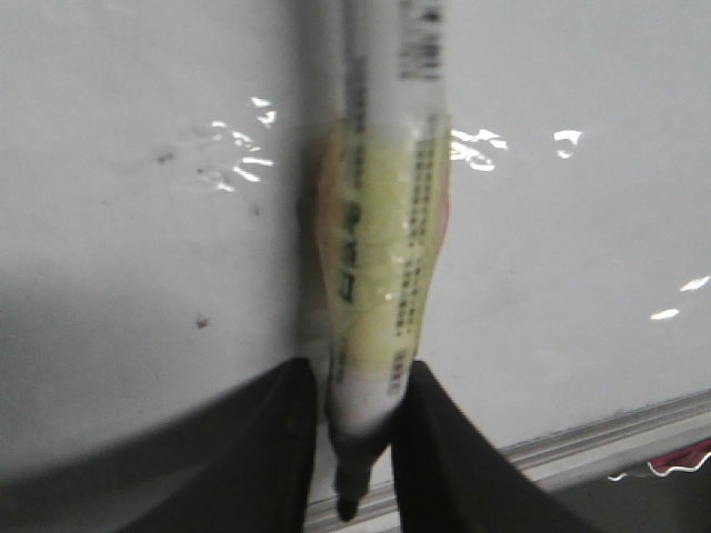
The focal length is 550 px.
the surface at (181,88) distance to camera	99 mm
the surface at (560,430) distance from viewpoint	174 mm
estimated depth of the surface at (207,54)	99 mm
